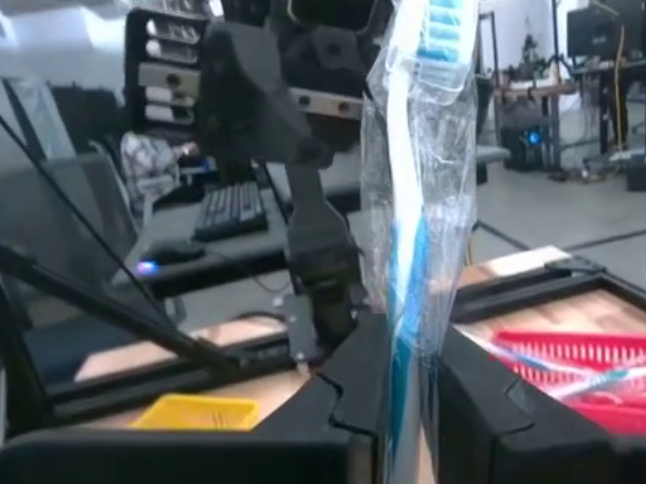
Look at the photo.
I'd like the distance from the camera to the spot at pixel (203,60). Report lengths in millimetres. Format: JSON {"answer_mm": 213}
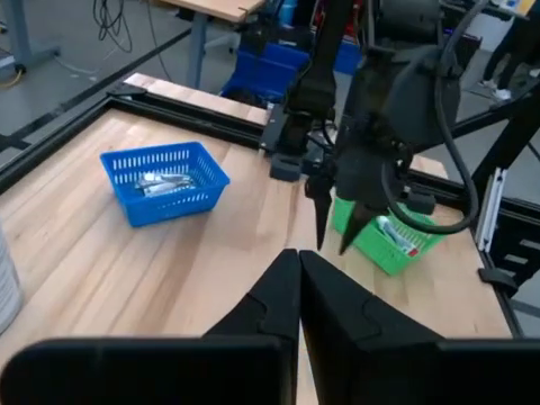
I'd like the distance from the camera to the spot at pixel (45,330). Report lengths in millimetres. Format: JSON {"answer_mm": 358}
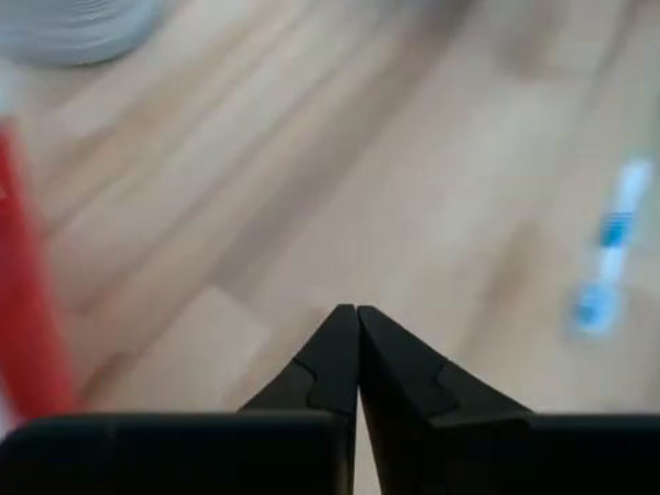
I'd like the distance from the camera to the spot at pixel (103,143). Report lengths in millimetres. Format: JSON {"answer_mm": 229}
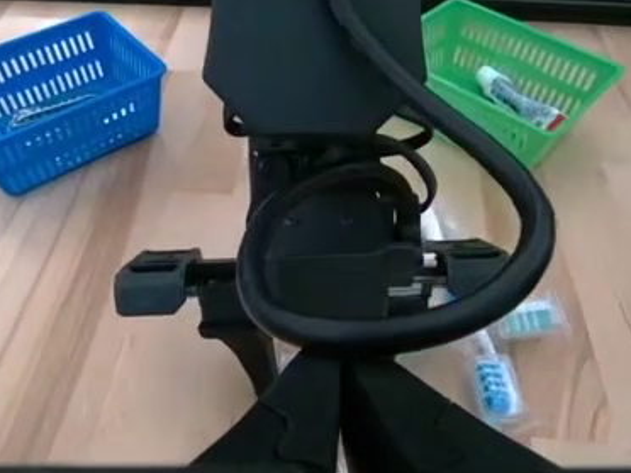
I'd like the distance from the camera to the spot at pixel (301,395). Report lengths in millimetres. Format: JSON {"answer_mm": 77}
